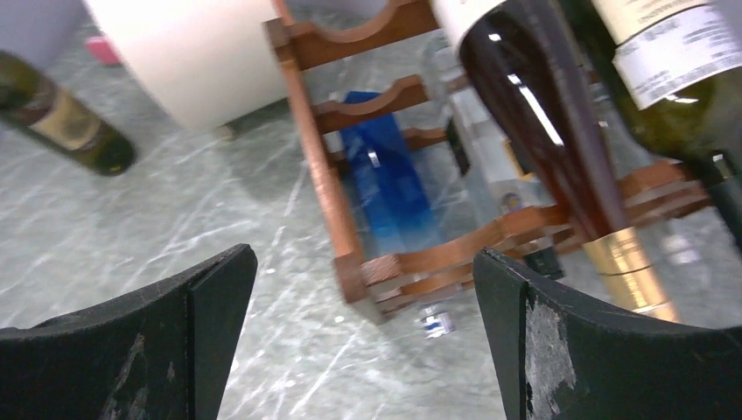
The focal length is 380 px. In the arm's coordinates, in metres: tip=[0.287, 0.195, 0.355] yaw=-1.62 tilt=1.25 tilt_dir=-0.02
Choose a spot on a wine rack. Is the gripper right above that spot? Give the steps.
Wine rack: pixel (385, 282)
Going straight down, the gripper lands at: (381, 293)
Gap right in the picture: about 0.003 m
Gap up in the picture: about 0.006 m
Picture right, in the arm's axes = (cos(yaw), sin(yaw)) = (cos(-1.62), sin(-1.62)) = (-0.049, -0.999)
Picture up, in the arm's axes = (-sin(yaw), cos(yaw)) = (0.999, -0.049)
Move = gap right * picture right + gap up * picture up = 0.003 * (-0.049, -0.999) + 0.006 * (0.999, -0.049) = (0.006, -0.003) m
New position = tip + move = (0.287, 0.195) + (0.006, -0.003) = (0.293, 0.192) m
Distance to move = sqrt(0.006^2 + (-0.003)^2) = 0.007 m
Lined up (within 0.02 m)? 0.007 < 0.02, so yes
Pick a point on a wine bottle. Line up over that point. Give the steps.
Wine bottle: pixel (508, 35)
Going straight down, the gripper lands at: (381, 293)
Gap right in the picture: about 0.086 m
Gap up in the picture: about 0.158 m
Picture right, in the arm's axes = (cos(yaw), sin(yaw)) = (cos(-1.62), sin(-1.62)) = (-0.049, -0.999)
Picture up, in the arm's axes = (-sin(yaw), cos(yaw)) = (0.999, -0.049)
Move = gap right * picture right + gap up * picture up = 0.086 * (-0.049, -0.999) + 0.158 * (0.999, -0.049) = (0.154, -0.094) m
New position = tip + move = (0.287, 0.195) + (0.154, -0.094) = (0.441, 0.101) m
Distance to move = sqrt(0.154^2 + (-0.094)^2) = 0.180 m
Lined up to begin with (within 0.02 m)? 0.180 >= 0.02, so no
